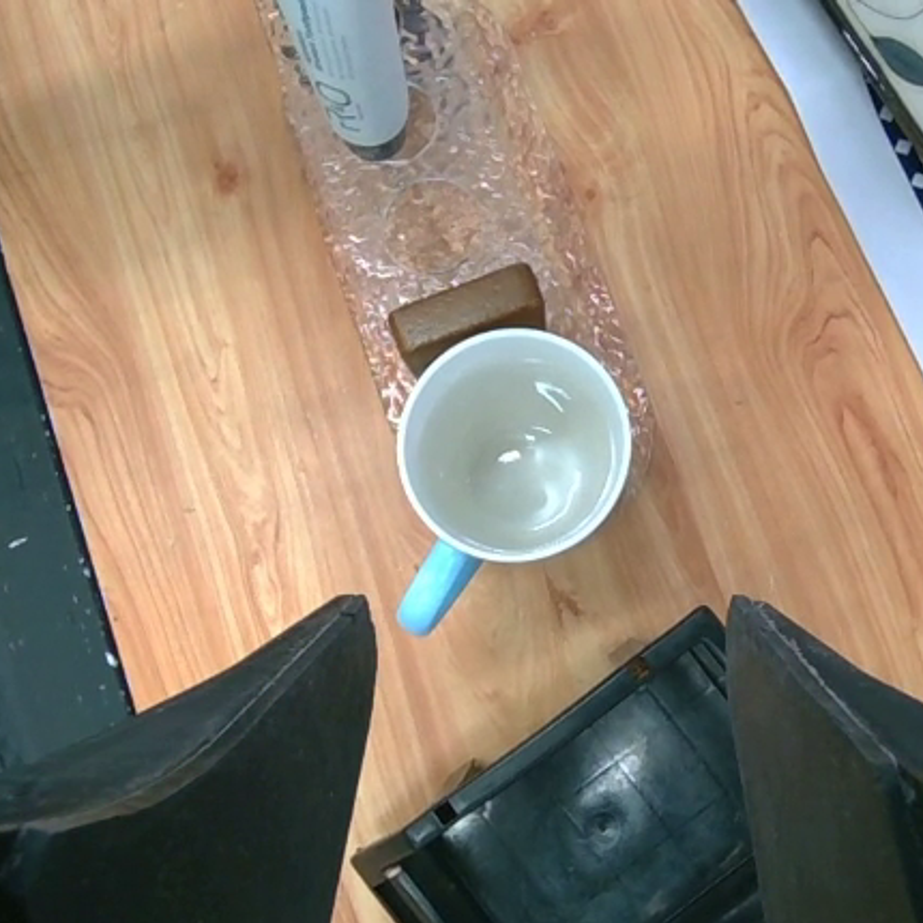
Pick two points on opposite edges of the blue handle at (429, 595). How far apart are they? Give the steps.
True size: about 3.2 cm
Opposite edges: (408, 628), (458, 553)
Apparent size = sqrt((458 - 408)^2 + (628 - 553)^2) = 90 px
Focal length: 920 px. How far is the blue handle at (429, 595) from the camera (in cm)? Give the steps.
Distance = focal length * true size / apparent size = 920 * 3.2 / 90 = 32.7 cm
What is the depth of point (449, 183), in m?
0.381
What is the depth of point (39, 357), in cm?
44.1
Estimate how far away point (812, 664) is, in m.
0.111
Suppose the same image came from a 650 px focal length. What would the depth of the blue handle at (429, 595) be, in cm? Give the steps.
Distance = focal length * true size / apparent size = 650 * 3.2 / 90 = 23.1 cm
